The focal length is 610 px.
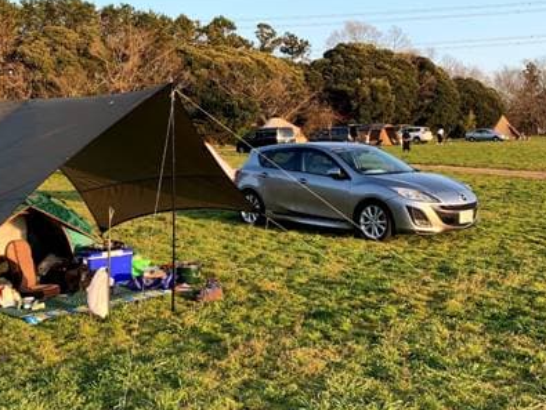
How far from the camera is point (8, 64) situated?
34208mm

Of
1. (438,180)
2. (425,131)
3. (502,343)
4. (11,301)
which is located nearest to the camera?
(502,343)

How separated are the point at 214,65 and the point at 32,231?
36098mm

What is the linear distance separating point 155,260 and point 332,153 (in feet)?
10.9

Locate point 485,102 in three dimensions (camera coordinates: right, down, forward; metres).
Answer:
(19.04, -9.20, 55.50)

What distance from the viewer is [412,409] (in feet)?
11.9

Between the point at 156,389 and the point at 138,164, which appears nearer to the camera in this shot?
the point at 156,389

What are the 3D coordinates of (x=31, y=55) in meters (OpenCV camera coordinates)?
(-13.62, -8.40, 33.36)

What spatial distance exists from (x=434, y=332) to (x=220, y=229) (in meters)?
5.46

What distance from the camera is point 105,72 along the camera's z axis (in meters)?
36.7

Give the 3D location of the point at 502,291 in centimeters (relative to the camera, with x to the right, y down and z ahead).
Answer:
(223, 85, 606)

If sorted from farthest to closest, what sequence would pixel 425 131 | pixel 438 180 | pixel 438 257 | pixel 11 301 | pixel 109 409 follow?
1. pixel 425 131
2. pixel 438 180
3. pixel 438 257
4. pixel 11 301
5. pixel 109 409

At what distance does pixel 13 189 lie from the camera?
4.72m

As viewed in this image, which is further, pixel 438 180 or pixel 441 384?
pixel 438 180

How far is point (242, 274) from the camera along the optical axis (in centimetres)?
699

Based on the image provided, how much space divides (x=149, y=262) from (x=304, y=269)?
1.82m

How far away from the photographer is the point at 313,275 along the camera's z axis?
271 inches

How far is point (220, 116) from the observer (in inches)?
1613

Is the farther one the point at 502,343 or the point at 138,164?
the point at 138,164

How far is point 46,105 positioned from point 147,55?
111ft

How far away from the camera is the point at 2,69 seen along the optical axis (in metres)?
33.9

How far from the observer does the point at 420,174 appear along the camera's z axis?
30.7 ft

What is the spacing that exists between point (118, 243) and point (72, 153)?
7.33ft
